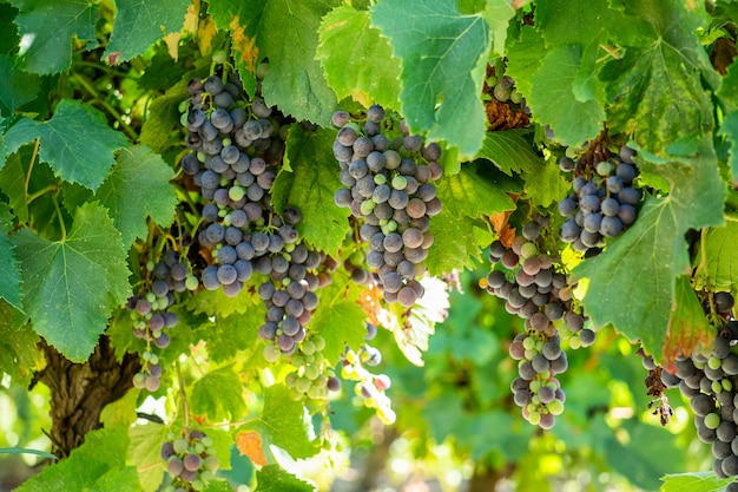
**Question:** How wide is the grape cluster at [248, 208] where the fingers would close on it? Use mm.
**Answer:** Roughly 84 mm.

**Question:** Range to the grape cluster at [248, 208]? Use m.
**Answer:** Its depth is about 1.268 m.

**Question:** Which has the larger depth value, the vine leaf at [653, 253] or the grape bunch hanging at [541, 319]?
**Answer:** The grape bunch hanging sits farther back.

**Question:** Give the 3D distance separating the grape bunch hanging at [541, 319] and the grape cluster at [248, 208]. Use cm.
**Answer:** Close to 28.6 cm.

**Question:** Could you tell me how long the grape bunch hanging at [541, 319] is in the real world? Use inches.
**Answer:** That's around 6.8 in.

